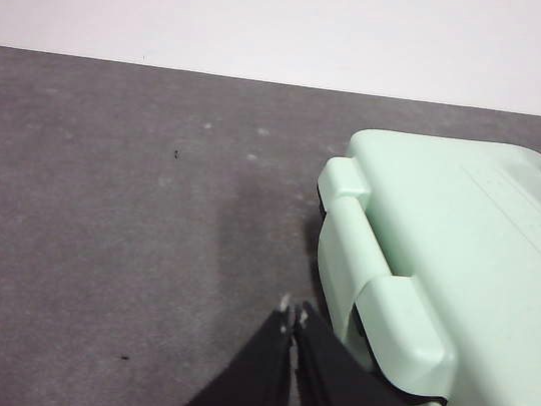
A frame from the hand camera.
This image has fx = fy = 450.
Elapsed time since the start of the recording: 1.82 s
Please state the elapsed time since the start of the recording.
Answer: 1.82 s
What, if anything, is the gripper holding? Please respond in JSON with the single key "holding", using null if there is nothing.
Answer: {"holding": null}
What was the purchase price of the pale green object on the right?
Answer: The price of the pale green object cannot be determined from the photo.
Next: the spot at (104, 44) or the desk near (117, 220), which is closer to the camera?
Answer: desk near (117, 220)
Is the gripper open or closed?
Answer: It appears closed.
